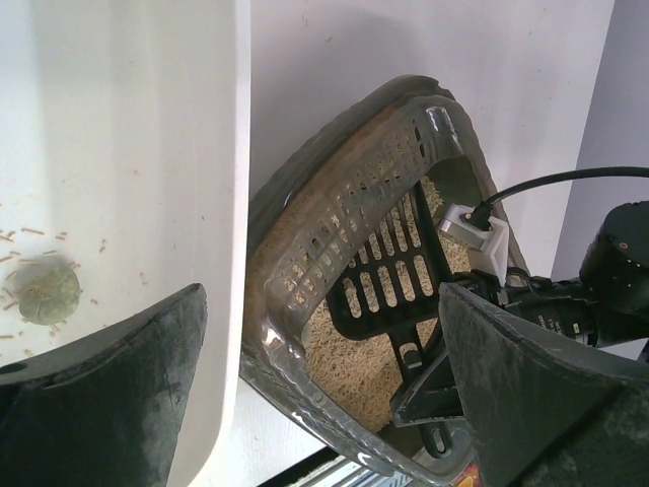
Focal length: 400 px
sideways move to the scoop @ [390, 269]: Right 0.05m.
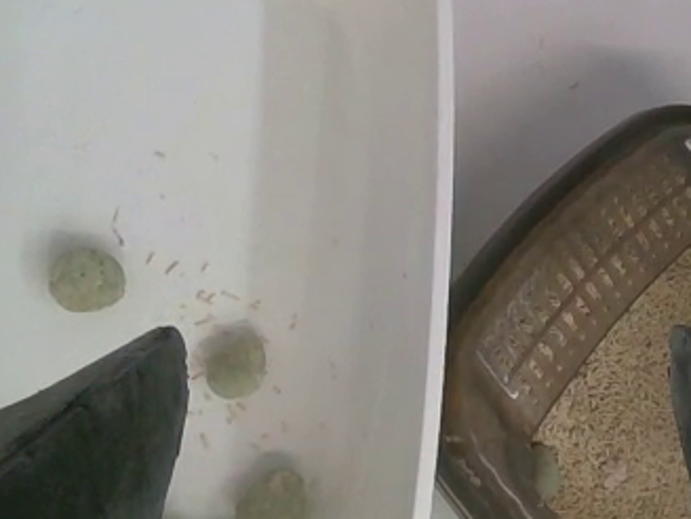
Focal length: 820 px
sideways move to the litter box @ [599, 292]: Right 0.08m.
